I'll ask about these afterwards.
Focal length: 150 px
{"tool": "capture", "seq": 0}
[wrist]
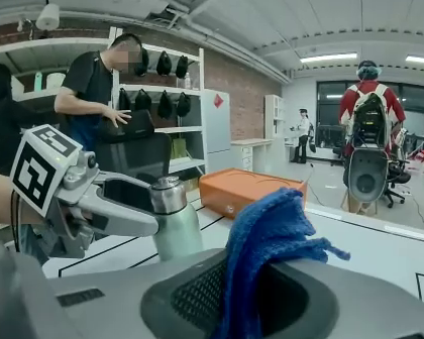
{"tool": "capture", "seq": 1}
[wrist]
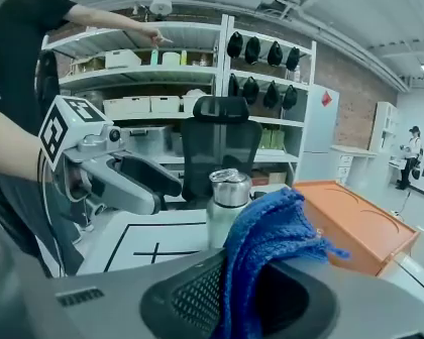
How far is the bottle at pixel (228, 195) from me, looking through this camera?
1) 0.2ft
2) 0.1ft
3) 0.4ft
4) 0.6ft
4
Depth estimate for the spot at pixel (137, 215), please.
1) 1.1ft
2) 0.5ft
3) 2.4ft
1
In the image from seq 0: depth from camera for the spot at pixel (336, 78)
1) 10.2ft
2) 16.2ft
1
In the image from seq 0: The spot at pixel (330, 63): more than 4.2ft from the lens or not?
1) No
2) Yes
2
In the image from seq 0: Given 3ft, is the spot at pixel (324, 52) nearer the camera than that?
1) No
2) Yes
1
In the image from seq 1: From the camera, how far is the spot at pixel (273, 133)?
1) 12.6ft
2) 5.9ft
2
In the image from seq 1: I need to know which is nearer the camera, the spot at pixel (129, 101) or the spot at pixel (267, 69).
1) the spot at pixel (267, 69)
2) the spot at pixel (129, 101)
2
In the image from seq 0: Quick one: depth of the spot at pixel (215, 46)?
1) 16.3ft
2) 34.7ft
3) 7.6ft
3
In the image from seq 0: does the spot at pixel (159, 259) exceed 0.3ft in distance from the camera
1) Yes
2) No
1
